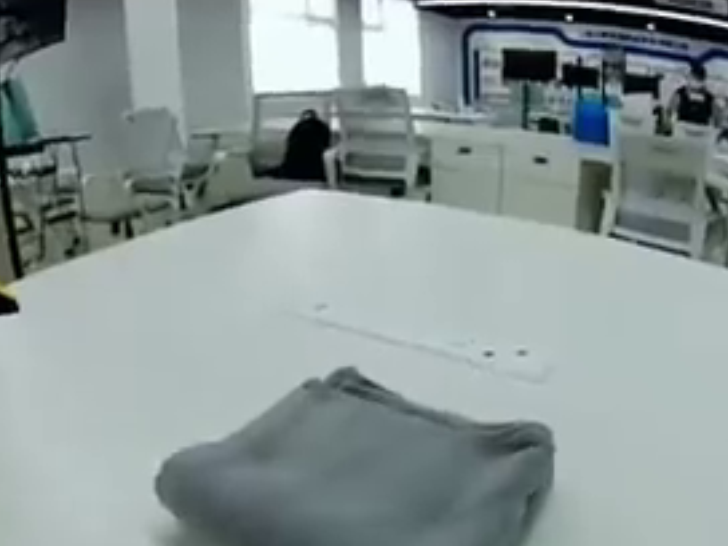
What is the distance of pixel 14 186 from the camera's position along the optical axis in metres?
2.055

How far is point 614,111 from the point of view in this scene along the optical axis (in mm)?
3065

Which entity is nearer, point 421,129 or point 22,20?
point 22,20

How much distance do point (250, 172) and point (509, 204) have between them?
1.442m

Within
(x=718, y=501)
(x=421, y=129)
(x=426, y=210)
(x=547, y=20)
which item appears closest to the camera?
(x=718, y=501)

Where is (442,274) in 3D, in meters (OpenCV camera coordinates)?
(0.104, 0.000, 0.747)

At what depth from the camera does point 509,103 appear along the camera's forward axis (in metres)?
5.924

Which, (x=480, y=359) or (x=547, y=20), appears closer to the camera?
(x=480, y=359)

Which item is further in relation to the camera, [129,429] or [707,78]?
[707,78]

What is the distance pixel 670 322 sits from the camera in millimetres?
624

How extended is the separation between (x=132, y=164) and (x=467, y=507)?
12.207ft

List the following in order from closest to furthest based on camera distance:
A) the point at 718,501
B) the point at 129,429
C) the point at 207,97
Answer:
the point at 718,501, the point at 129,429, the point at 207,97

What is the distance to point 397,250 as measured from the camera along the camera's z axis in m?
0.851

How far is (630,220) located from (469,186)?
0.845m

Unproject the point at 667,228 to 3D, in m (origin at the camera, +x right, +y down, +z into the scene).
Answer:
(1.391, -0.265, 2.347)

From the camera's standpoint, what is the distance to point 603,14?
635.8 cm

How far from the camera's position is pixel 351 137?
10.186 ft

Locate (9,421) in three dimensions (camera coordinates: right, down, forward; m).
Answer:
(-0.301, 0.115, 0.402)

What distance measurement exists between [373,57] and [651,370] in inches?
274.26

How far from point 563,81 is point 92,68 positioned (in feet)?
15.407

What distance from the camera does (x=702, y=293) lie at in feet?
2.408

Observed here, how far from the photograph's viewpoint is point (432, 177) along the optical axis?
3.031 meters

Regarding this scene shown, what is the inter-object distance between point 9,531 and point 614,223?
104.72 inches
